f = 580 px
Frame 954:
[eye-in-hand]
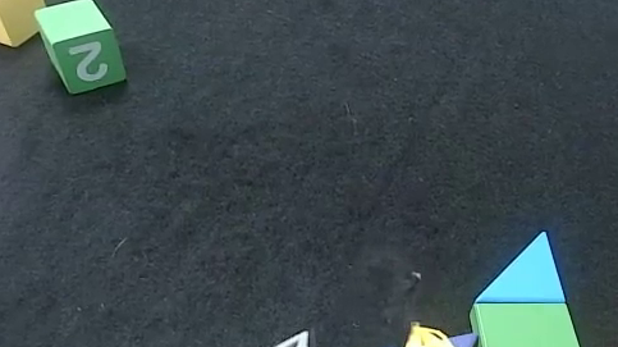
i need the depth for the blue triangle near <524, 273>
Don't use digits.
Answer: nine inches
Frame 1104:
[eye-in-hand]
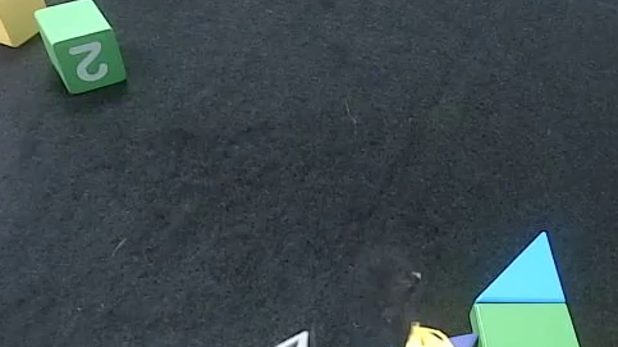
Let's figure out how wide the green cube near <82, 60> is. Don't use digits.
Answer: one inch
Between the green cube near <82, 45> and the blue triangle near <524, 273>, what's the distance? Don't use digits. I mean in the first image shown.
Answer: eight inches
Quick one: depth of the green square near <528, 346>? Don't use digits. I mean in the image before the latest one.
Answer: eight inches
